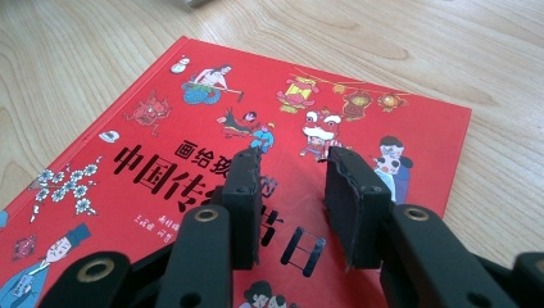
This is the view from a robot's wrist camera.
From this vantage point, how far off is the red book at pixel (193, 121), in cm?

about 14.5 cm

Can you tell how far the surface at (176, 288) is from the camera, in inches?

about 1.9 in

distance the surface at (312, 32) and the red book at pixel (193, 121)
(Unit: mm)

about 103 mm

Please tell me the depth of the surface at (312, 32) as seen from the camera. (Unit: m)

about 0.187 m

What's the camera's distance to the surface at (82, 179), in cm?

about 13.5 cm

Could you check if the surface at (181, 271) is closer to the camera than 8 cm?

yes

